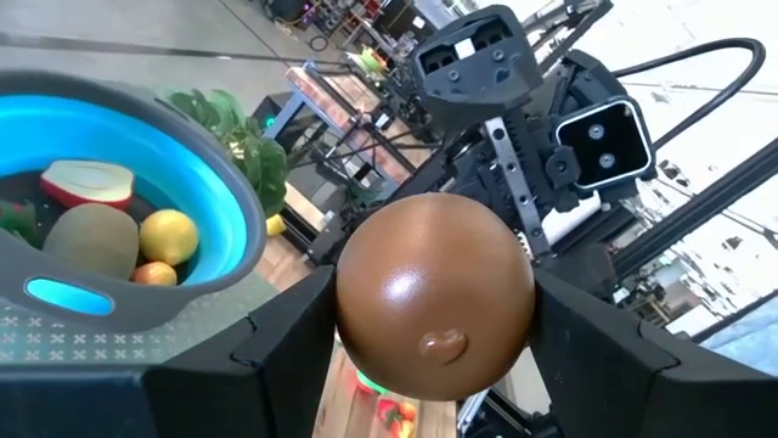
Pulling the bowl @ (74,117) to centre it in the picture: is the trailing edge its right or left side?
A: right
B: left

B

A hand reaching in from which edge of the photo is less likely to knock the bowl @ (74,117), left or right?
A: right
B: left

A

